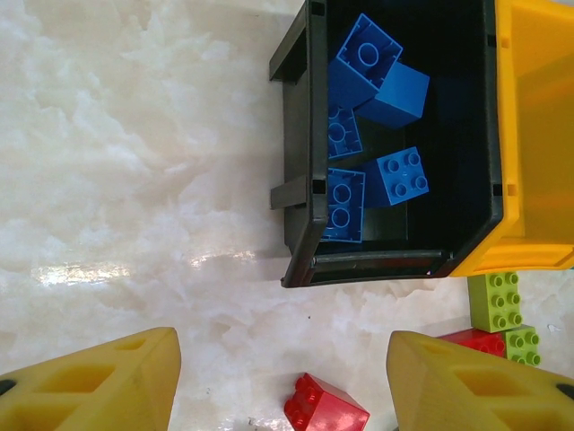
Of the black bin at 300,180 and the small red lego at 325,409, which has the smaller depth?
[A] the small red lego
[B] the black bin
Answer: [B] the black bin
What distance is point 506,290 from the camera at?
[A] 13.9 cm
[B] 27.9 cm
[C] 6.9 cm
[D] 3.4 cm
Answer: [B] 27.9 cm
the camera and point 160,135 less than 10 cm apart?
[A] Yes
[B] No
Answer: [B] No
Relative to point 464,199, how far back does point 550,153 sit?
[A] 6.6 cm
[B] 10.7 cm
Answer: [A] 6.6 cm
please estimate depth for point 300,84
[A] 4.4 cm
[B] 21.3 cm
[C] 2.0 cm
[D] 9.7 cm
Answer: [B] 21.3 cm
